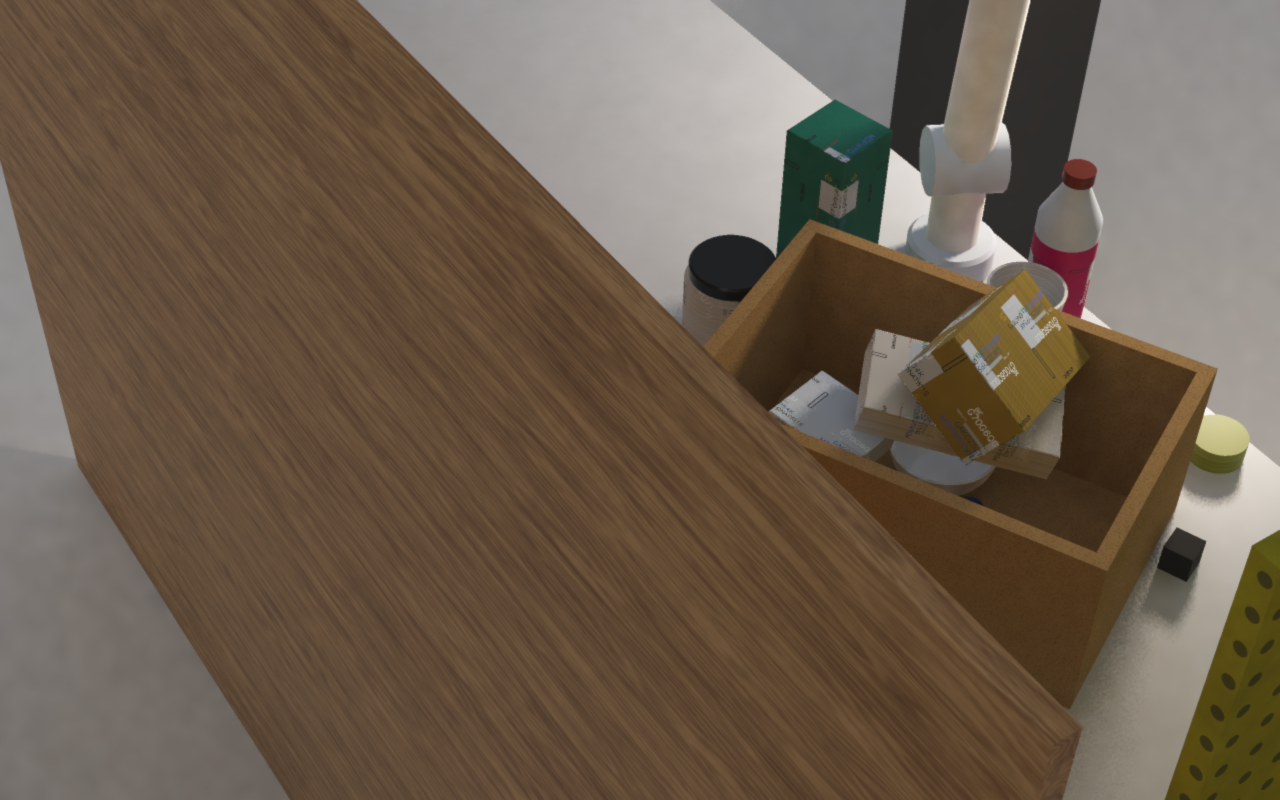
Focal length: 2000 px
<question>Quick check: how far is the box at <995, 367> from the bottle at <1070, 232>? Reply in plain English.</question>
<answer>Around 0.31 meters, point to point.</answer>
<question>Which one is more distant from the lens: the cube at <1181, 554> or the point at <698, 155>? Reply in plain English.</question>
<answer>I'd go with the point at <698, 155>.</answer>
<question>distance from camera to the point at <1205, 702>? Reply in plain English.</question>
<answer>Roughly 1.10 meters.</answer>
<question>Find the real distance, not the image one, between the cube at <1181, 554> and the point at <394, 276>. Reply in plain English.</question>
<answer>Best guess: 0.71 meters.</answer>
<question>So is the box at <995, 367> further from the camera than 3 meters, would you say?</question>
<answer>nope</answer>
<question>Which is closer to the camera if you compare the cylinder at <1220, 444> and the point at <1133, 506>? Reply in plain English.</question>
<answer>The point at <1133, 506>.</answer>
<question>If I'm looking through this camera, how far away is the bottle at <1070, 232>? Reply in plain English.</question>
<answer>1.86 meters, roughly.</answer>
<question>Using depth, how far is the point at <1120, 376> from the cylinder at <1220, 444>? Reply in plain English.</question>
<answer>0.17 meters</answer>
